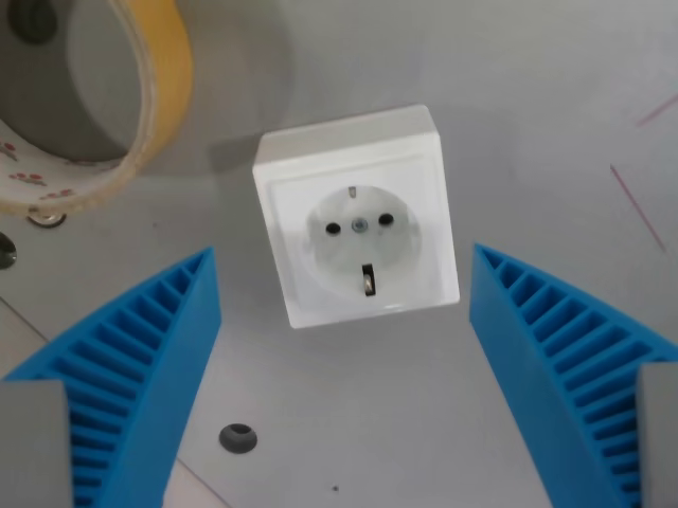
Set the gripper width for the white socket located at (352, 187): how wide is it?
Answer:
60 mm
